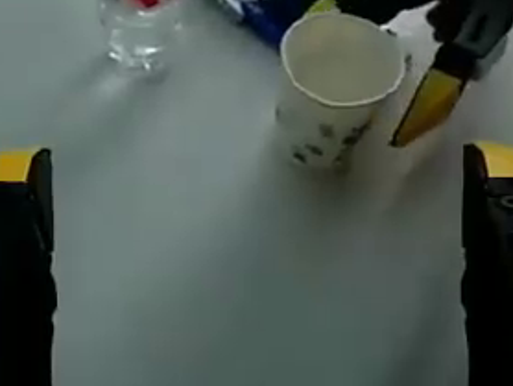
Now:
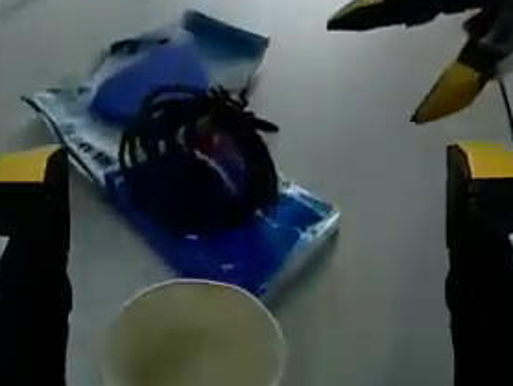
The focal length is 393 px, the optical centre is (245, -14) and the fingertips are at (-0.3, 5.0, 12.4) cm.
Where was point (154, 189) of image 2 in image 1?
[285, 10]
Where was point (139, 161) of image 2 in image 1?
out of view
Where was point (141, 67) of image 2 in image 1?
out of view
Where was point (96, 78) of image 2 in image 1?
out of view
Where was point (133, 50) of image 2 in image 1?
out of view
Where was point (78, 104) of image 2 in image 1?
out of view
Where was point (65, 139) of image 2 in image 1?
out of view
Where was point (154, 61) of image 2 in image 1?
out of view
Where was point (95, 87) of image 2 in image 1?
out of view
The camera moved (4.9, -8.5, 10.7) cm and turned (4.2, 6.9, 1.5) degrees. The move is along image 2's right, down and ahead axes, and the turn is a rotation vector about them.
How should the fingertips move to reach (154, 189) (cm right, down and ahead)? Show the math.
Match in image 1: (285, 10)
Lens distortion: too large to triangulate
Estimated depth ≈ 21.9 cm
Right of the camera ≈ -5.8 cm
Down from the camera ≈ 12.8 cm
From the fingertips = (right, down, depth) − fingertips = (-5.8, 12.8, 21.9) − (-0.3, 5.0, 12.4) = (-5.5, 7.8, 9.5) cm
Would the fingertips close on that exact spot? no
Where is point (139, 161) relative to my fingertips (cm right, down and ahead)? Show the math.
Match in image 1: out of view, so can't triangulate
Estimated depth ≈ 23.4 cm
Right of the camera ≈ -7.0 cm
Down from the camera ≈ 11.5 cm
From the fingertips = (right, down, depth) − fingertips = (-7.0, 11.5, 23.4) − (-0.3, 5.0, 12.4) = (-6.7, 6.5, 11.0) cm
Would the fingertips close on that exact spot? no
